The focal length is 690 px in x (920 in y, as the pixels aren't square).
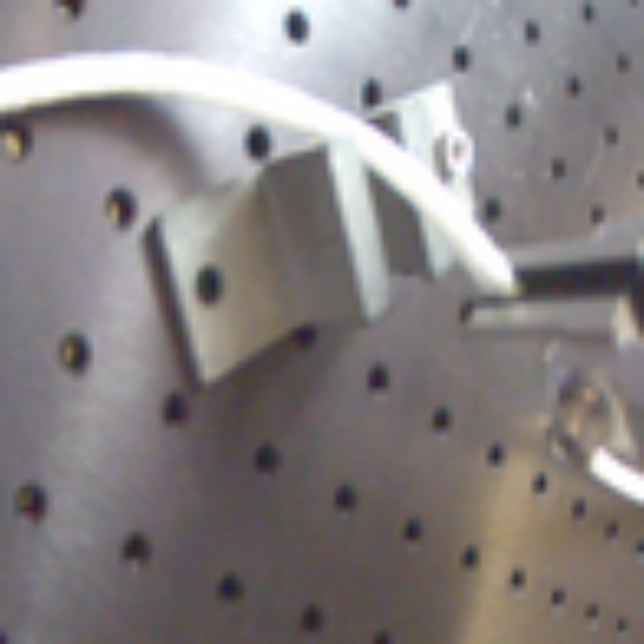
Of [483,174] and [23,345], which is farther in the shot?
[483,174]

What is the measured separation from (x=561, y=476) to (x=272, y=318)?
0.402 ft

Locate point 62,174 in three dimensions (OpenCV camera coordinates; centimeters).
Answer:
(-5.3, -2.3, 13.4)

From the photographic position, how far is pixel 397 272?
0.547ft

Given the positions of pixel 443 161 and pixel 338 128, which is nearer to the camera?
pixel 338 128

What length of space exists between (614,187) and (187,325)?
0.554 feet

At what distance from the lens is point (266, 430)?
0.533 feet

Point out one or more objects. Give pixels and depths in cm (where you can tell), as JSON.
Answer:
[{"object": "fixture", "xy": [266, 233], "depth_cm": 15.6}, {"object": "cable", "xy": [121, 75]}]

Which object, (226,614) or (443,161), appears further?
(443,161)

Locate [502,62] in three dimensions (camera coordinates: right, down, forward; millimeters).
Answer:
(55, -60, 203)

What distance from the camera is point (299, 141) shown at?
6.46 inches

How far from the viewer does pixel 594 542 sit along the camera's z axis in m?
0.24

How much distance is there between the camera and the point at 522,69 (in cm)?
20.8

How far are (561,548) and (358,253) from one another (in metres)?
0.14

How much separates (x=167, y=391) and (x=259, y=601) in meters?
0.05

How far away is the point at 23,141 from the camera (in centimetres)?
13.6

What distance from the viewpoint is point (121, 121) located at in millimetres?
140

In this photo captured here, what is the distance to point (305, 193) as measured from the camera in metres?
0.14
